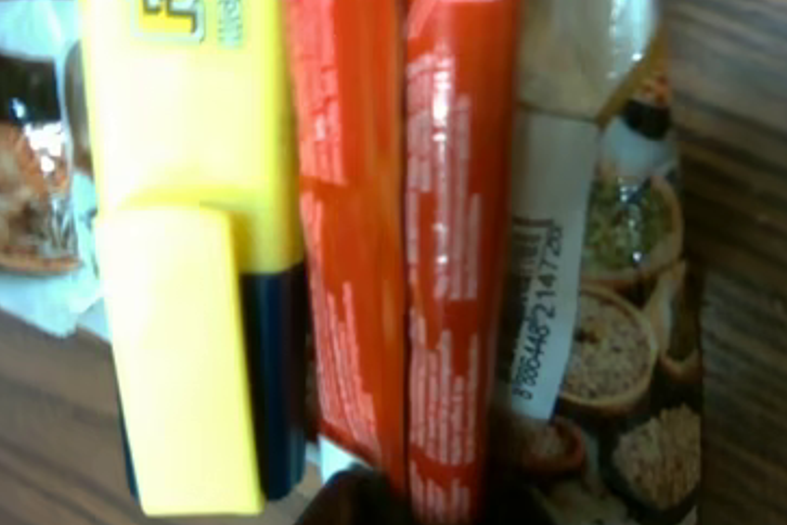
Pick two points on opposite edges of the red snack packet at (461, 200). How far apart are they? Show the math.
Real size ≈ 1.0 cm
Endpoints: (406, 199), (506, 202)
Apparent size = √((506 − 406)² + (202 − 199)²) = 100 px
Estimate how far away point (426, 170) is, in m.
0.069
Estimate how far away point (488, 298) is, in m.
0.074
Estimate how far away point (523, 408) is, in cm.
8.6
